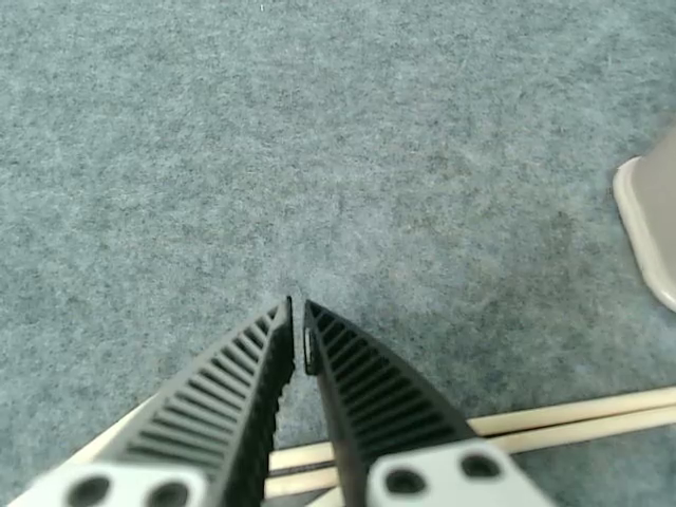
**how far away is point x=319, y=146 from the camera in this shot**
approx. 221 mm

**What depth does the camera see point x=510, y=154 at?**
approx. 213 mm

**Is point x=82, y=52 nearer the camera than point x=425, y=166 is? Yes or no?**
no

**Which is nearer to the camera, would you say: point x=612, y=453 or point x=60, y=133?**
point x=612, y=453

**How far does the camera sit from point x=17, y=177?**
approx. 220 mm

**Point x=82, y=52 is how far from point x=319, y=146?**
approx. 143 mm

